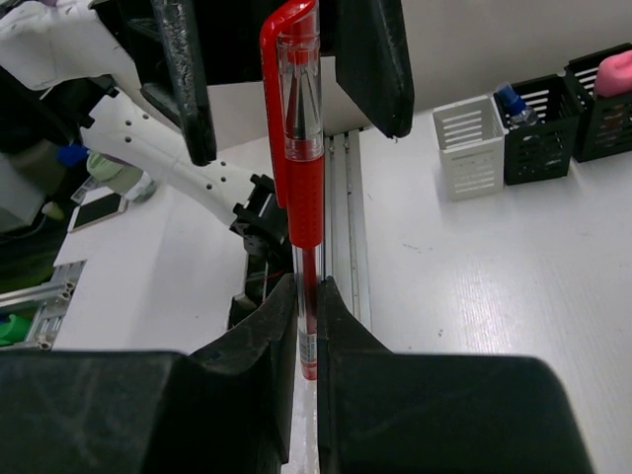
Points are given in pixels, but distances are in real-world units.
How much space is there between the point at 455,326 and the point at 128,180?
2.127 feet

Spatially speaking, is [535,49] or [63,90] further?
[535,49]

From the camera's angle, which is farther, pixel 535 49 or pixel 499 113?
pixel 535 49

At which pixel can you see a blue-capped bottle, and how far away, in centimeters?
(513,102), 47.9 centimeters

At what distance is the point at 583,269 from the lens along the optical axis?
17.41 inches

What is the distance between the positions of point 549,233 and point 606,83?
0.590ft

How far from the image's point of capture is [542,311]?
1.417ft

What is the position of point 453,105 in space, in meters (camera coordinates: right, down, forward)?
(0.170, -0.170, 0.508)

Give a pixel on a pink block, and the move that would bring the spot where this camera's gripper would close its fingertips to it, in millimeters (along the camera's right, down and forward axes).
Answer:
(614,74), offset (326, -196, 275)

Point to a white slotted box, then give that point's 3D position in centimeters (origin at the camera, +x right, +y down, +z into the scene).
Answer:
(472, 146), at (17.7, -10.5, 46.2)

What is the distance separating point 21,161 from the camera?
2294 millimetres

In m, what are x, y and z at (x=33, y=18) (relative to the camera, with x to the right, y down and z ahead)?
(-0.230, -0.170, 0.303)

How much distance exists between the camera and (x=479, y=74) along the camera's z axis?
25.93 inches

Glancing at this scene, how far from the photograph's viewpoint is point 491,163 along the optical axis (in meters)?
0.488

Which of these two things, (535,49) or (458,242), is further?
(535,49)

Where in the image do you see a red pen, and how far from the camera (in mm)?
[301,148], 94 mm

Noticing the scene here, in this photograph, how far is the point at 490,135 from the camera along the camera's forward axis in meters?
0.516

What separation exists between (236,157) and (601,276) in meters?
0.632

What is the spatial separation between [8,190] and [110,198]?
2007mm

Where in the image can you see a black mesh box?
(538, 133)

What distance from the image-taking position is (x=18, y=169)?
7.520ft

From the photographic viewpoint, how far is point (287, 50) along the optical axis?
0.264 feet
